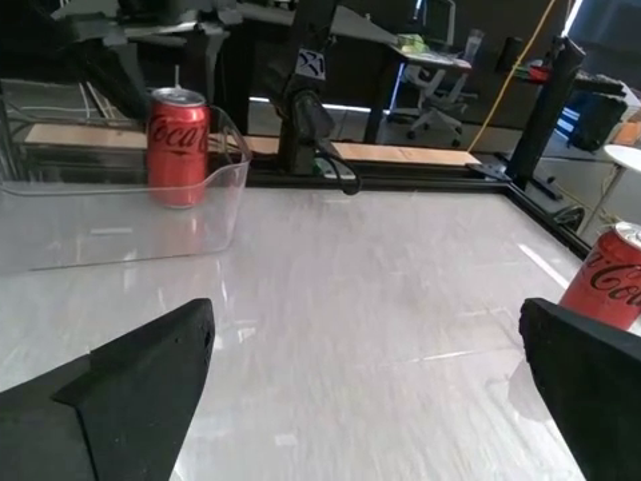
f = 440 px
How much left-right adjustment before the fingers are lined up with the red can @ (625, 271)? Tell me briefly.
From here, 256 millimeters right.

From the tips of the fingers, how far forward along the approach axis is the red can @ (625, 271)? Tell me briefly.
The red can @ (625, 271): 260 millimeters.

